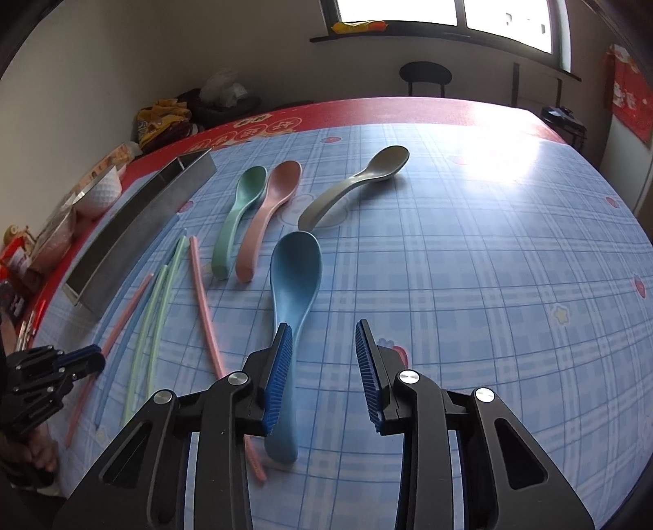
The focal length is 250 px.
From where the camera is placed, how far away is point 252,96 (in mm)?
971

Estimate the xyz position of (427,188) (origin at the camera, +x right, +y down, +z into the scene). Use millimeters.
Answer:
(102, -79, 219)

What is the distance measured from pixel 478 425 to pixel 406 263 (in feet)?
0.423

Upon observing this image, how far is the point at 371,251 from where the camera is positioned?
184 millimetres

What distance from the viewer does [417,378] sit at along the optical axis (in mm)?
74

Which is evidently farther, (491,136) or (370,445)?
(491,136)

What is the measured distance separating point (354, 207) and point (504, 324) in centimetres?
15.6

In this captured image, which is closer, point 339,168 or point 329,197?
point 329,197

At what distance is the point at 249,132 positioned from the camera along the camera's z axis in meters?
0.443

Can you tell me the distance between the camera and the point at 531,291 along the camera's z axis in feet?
0.435

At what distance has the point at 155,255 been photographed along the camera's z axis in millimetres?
240

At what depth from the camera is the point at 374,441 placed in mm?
105

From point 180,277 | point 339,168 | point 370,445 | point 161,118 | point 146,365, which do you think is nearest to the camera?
point 370,445

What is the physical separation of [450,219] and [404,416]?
17.4cm

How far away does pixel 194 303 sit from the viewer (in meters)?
0.184

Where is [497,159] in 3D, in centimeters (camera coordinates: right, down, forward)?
(22.4, -14.3, 24.1)

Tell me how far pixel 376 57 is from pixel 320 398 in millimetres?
1306
